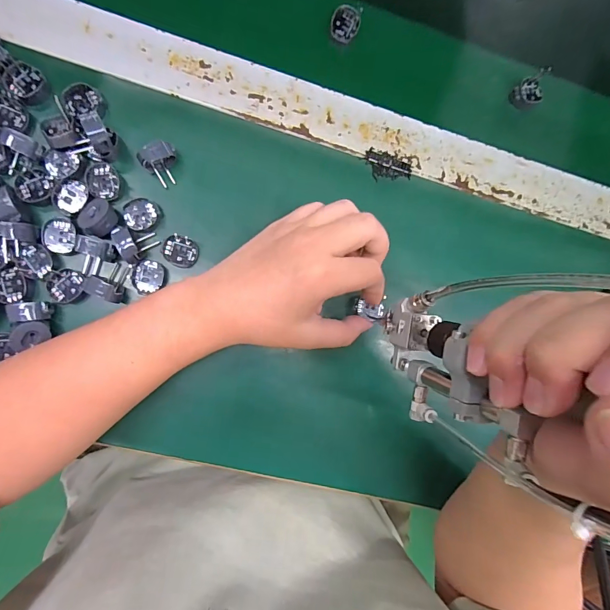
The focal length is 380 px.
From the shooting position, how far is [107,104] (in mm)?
304

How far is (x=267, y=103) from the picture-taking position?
1.088 ft

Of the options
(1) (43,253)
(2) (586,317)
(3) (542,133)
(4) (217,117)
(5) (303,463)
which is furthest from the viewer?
(3) (542,133)

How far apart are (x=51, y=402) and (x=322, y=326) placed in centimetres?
19.1

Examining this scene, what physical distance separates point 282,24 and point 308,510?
485 mm

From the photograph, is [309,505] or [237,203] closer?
[237,203]

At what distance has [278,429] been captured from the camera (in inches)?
13.96

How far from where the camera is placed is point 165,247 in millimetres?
308

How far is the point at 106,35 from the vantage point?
1.005 ft

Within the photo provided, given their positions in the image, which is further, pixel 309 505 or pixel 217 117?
pixel 309 505

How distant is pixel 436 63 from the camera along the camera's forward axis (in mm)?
366

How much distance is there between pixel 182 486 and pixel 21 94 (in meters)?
0.34

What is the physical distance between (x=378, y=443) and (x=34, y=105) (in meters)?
0.41

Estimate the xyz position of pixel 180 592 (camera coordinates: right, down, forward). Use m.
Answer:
(-0.077, 0.175, 0.224)

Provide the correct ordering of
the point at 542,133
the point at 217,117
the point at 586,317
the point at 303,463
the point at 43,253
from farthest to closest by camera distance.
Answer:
the point at 542,133
the point at 303,463
the point at 217,117
the point at 43,253
the point at 586,317

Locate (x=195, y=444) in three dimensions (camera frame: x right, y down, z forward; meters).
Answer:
(-0.097, 0.124, 0.330)

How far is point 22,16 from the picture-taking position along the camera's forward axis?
0.29m

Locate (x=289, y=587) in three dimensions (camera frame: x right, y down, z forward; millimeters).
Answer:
(-12, 209, 275)

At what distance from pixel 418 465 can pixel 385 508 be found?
0.520 feet

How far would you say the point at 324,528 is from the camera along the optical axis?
353 mm

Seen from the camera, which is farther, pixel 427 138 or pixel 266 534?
pixel 427 138

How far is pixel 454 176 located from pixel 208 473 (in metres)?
0.36

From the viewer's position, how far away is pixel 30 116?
0.960ft
